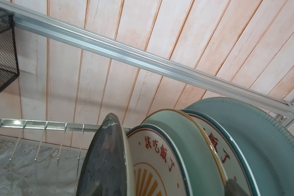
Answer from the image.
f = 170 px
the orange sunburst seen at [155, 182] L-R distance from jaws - 0.5 cm left
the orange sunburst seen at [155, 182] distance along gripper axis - 4.5 cm
